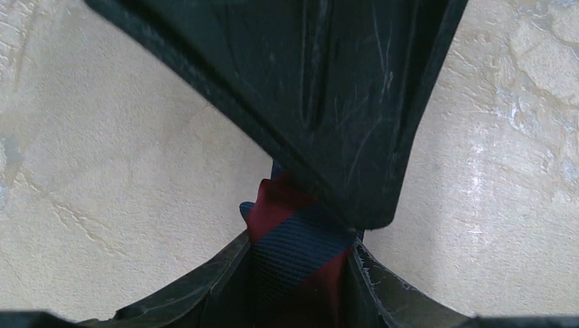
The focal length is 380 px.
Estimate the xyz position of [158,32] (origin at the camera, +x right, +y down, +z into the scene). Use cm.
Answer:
(-2.2, -2.3, 6.7)

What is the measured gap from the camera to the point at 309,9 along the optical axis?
0.231 feet

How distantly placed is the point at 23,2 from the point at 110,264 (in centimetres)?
13.4

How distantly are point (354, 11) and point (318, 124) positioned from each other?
2.3 cm

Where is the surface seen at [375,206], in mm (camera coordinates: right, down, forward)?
(21, 11, 92)

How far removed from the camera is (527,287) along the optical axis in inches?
5.71

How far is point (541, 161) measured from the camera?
152 millimetres

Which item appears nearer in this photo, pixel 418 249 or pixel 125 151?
pixel 418 249

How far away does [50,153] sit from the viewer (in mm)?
179

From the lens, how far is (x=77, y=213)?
174 mm

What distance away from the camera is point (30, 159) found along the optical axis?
18.0 cm

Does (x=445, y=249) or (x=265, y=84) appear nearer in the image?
(x=265, y=84)

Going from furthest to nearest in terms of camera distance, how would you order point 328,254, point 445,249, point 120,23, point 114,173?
1. point 114,173
2. point 445,249
3. point 328,254
4. point 120,23

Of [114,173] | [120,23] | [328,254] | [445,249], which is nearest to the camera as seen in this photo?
[120,23]

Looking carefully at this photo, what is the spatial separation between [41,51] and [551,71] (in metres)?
0.235

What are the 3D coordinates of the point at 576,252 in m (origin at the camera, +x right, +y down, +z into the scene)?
(0.119, 0.037, 0.145)

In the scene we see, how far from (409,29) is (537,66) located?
12.5 centimetres

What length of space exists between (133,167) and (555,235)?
18.4cm

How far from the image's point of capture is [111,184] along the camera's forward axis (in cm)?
17.4

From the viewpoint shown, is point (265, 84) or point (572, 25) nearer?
point (265, 84)

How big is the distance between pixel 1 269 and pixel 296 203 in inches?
5.62

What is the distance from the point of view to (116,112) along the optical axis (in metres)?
0.179

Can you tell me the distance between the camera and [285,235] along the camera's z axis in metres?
0.118
